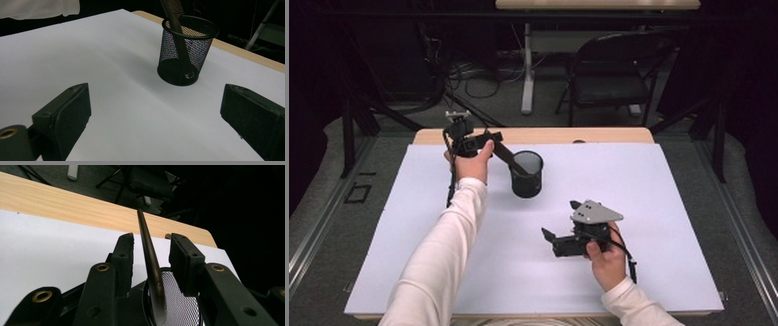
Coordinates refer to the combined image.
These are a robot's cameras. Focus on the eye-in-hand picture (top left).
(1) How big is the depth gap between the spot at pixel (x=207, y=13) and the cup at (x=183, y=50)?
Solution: approximately 146.7 centimeters
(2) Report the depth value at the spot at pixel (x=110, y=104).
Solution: approximately 23.0 centimeters
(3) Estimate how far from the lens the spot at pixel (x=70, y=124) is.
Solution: approximately 6.7 centimeters
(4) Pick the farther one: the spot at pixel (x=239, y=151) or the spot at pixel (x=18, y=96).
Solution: the spot at pixel (x=18, y=96)
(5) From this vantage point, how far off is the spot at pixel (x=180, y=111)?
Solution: approximately 22.7 centimeters
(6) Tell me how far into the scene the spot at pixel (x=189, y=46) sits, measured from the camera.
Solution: approximately 21.6 centimeters
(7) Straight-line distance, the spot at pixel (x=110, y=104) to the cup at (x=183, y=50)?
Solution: approximately 14.0 centimeters
